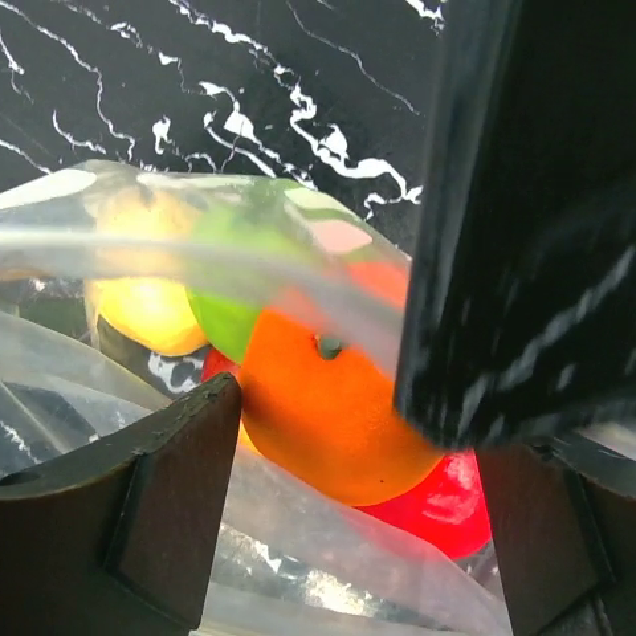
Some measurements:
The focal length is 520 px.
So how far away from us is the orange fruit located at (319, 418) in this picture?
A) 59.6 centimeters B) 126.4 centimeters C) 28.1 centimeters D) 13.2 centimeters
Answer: D
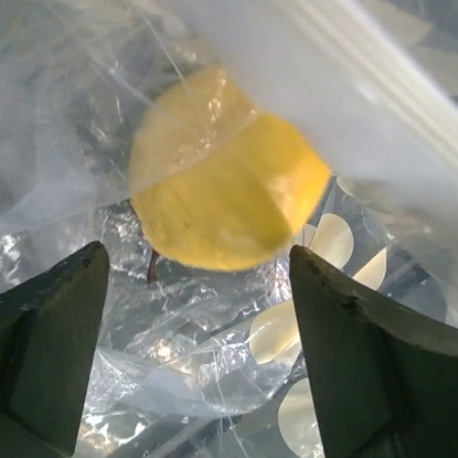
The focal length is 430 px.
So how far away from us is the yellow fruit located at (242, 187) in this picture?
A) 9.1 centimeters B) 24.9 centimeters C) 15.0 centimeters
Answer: C
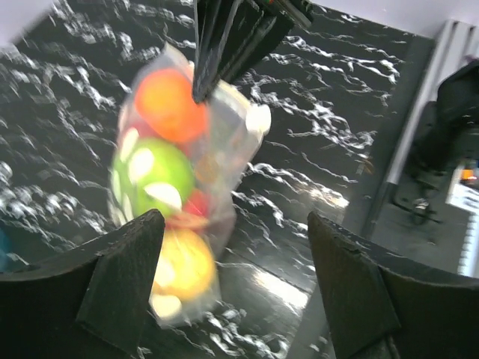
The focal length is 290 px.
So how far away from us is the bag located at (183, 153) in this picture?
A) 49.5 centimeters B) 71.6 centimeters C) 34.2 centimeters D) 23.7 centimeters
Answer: D
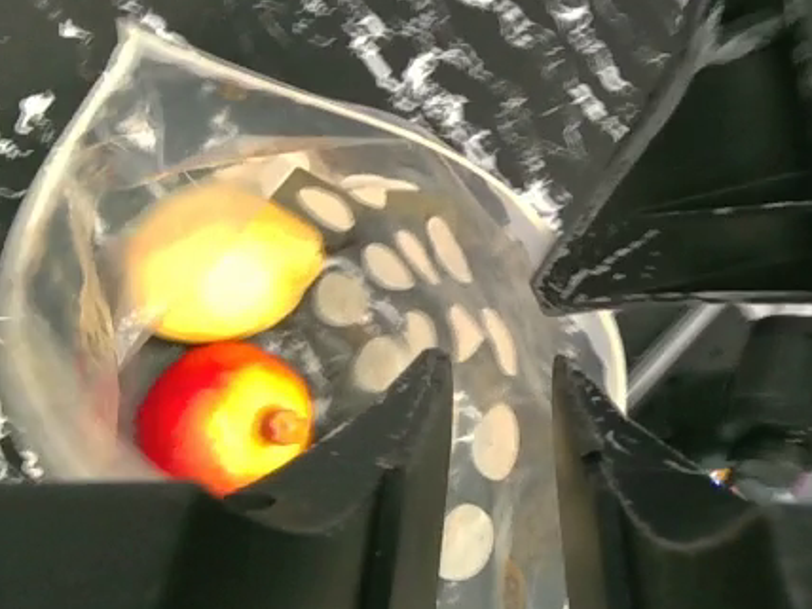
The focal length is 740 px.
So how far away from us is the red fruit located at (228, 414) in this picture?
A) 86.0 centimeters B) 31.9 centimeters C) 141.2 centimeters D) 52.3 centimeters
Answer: B
